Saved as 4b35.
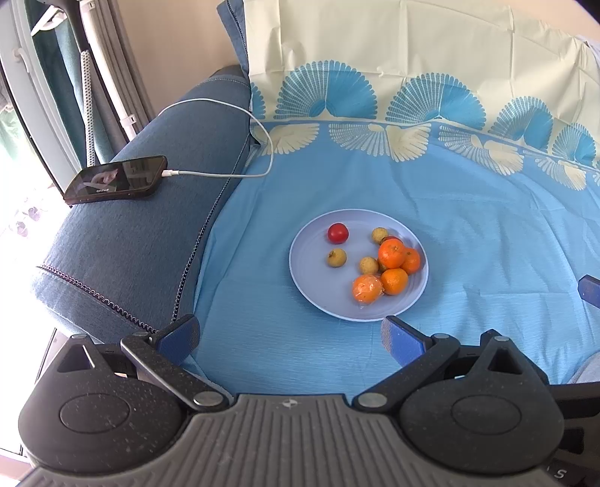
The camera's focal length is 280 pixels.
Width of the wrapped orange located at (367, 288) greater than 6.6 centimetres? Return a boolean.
False

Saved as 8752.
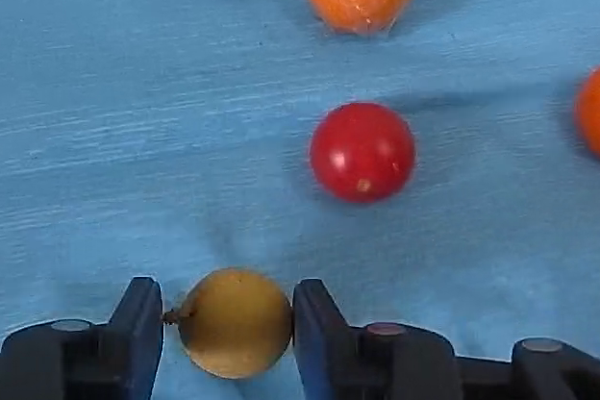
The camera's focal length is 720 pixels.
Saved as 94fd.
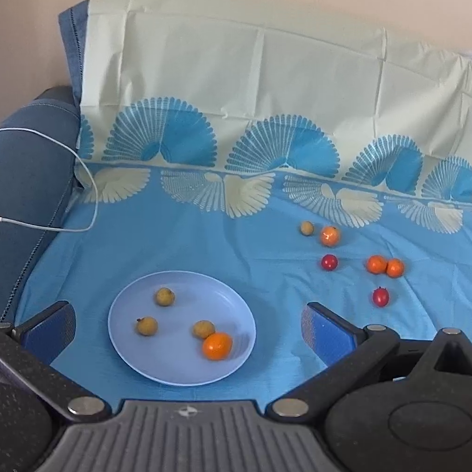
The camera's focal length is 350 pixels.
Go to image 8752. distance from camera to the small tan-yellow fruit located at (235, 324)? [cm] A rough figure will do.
14

